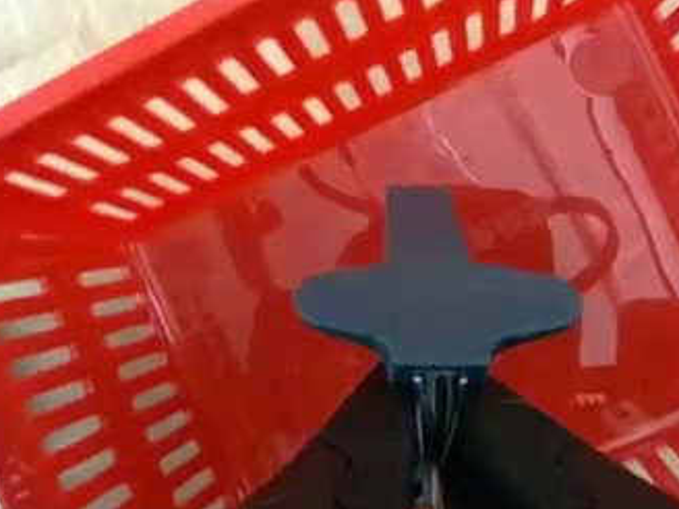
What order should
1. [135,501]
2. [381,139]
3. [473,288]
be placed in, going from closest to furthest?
[473,288] → [135,501] → [381,139]

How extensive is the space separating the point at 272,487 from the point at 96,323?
84 mm

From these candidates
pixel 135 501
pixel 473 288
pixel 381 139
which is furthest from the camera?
pixel 381 139

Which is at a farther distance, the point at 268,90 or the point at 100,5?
the point at 100,5

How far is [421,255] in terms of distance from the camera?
11.3 cm

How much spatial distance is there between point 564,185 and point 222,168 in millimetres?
73

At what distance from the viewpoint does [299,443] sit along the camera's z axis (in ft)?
0.50

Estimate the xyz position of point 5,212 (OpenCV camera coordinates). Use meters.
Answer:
(-0.057, -0.007, 0.118)

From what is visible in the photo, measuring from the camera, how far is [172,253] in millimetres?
157

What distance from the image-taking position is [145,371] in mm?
145

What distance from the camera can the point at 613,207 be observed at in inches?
5.51

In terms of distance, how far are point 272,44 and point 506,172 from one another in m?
0.06

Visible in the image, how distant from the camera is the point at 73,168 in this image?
12.3 centimetres

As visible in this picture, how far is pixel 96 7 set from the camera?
16.2cm

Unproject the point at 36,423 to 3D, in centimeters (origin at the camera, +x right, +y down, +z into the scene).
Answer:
(-5.1, 2.8, 11.3)

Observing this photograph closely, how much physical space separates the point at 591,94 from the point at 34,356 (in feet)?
0.40

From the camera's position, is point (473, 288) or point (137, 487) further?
point (137, 487)

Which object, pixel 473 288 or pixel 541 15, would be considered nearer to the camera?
pixel 473 288

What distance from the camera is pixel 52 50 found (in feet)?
0.54

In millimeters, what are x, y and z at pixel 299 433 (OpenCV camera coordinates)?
(-9, 41, 152)

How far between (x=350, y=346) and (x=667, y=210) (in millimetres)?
73

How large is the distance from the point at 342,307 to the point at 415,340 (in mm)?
14

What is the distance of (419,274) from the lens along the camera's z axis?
0.11 meters
